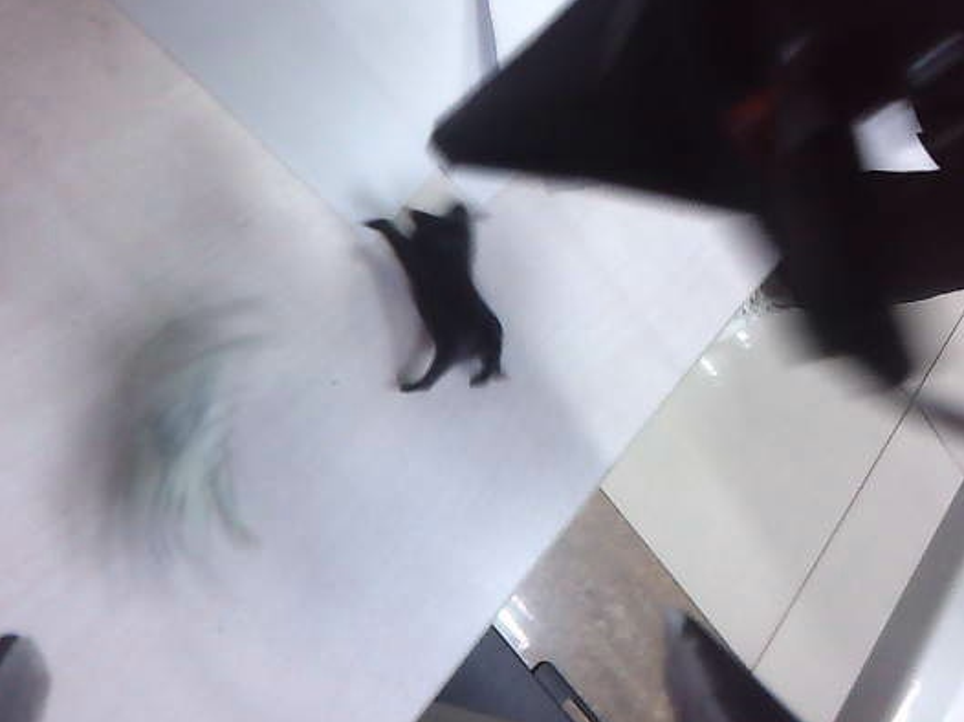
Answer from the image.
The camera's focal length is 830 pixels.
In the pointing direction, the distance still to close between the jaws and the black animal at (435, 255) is seventeen centimetres.
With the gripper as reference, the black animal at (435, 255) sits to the right.
